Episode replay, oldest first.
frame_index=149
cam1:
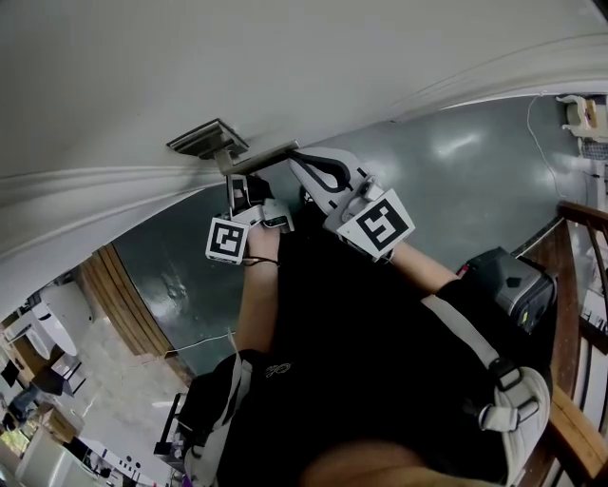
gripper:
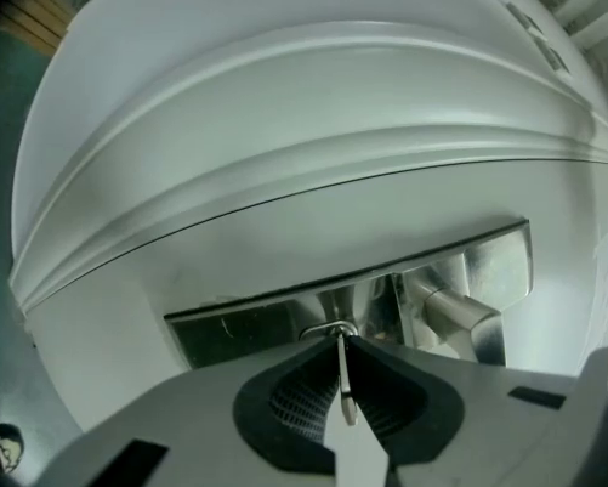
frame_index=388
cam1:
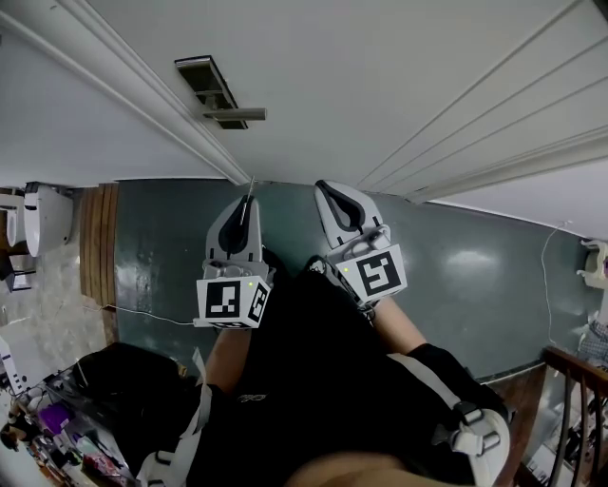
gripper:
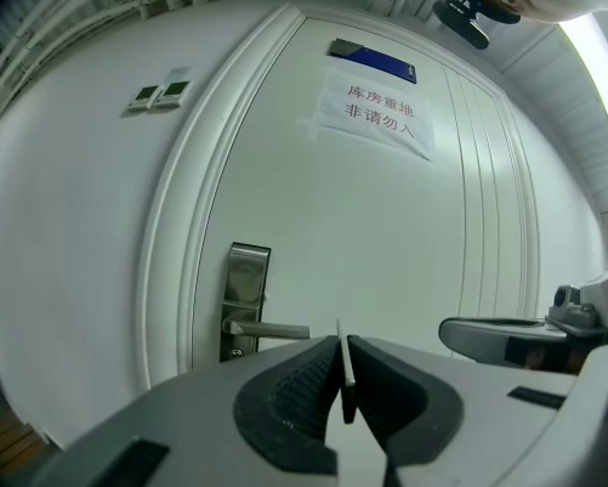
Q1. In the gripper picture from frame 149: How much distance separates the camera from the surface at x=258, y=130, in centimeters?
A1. The surface at x=258, y=130 is at a depth of 11.3 cm.

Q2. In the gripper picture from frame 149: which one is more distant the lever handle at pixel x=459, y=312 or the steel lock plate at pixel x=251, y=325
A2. From the camera's viewpoint, the farther of the lever handle at pixel x=459, y=312 and the steel lock plate at pixel x=251, y=325 is the steel lock plate.

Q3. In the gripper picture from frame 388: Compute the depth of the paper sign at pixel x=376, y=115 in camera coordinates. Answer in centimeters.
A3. Looking through the camera, the paper sign at pixel x=376, y=115 is about 37.8 cm away.

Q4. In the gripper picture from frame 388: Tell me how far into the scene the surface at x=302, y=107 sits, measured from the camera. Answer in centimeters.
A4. The distance from the camera to the surface at x=302, y=107 is 37.5 cm.

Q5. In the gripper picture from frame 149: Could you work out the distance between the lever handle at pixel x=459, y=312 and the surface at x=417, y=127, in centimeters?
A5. The direct distance between the lever handle at pixel x=459, y=312 and the surface at x=417, y=127 works out to 12.5 cm.

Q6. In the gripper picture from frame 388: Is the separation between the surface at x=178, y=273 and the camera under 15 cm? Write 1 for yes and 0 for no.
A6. 0

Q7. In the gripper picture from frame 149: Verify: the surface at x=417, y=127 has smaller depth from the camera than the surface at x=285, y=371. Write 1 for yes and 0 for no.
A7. 0

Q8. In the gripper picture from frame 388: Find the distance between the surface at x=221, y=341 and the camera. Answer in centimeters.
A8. The surface at x=221, y=341 lies at roughly 29.5 cm from the camera.

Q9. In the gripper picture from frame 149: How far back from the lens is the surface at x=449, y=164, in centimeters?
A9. The range from the camera to the surface at x=449, y=164 is 10.7 cm.

